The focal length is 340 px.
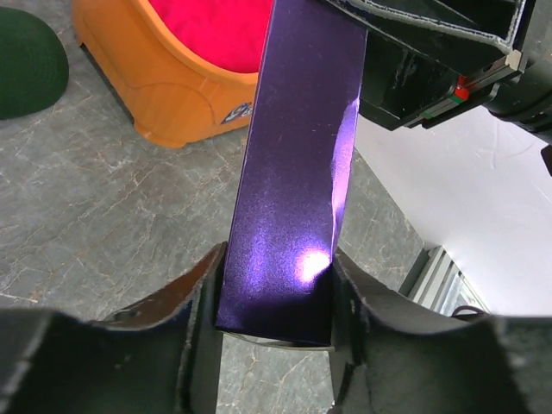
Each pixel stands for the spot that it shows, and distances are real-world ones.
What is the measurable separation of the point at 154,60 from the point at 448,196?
1.991 feet

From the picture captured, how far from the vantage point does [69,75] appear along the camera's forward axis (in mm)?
417

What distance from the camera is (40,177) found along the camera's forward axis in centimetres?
35.0

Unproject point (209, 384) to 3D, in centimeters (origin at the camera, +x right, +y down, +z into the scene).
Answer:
(-2.3, 5.8, 11.0)

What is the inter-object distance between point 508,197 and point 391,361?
70.3 cm

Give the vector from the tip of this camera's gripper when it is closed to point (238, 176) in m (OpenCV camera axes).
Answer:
(-0.062, -0.067, 0.359)

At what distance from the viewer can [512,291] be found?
0.708 m

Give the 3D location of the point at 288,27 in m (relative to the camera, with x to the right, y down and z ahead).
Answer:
(0.003, -0.073, 0.135)

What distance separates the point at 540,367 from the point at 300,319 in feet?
0.293

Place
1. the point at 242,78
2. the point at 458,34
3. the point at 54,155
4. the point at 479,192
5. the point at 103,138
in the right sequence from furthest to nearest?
the point at 479,192 → the point at 103,138 → the point at 54,155 → the point at 242,78 → the point at 458,34

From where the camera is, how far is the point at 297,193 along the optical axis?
0.124 meters

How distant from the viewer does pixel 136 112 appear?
0.406m

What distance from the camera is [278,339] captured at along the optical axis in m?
0.114

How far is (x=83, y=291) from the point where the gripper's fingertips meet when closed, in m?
0.271

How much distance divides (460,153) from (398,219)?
0.577 feet

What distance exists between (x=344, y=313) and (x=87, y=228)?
1.111 feet

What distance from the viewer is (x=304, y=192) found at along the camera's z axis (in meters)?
0.125

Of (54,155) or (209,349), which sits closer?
(209,349)

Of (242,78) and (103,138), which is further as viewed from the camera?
(103,138)

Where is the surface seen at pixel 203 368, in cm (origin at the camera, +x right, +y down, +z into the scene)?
(-2.3, 4.8, 10.1)

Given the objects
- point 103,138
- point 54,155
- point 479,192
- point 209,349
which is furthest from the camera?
point 479,192

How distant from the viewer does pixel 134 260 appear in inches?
14.60

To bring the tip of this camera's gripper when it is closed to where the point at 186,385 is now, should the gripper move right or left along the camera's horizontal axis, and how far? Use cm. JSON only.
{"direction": "left", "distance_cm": 2.2}

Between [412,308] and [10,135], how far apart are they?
428mm

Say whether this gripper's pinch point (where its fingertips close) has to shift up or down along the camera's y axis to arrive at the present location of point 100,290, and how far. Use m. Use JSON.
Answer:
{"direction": "down", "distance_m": 0.064}

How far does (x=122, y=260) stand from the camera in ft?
1.193

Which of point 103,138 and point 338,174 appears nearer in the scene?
point 338,174
